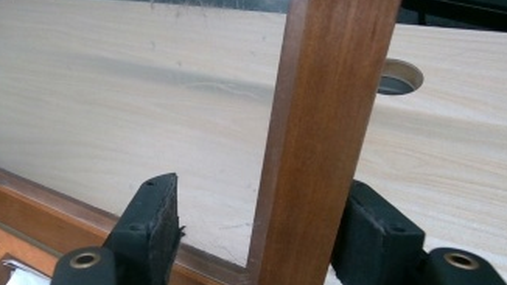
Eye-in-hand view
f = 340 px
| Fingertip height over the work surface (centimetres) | 8.2 |
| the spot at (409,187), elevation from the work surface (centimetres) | 0.0 |
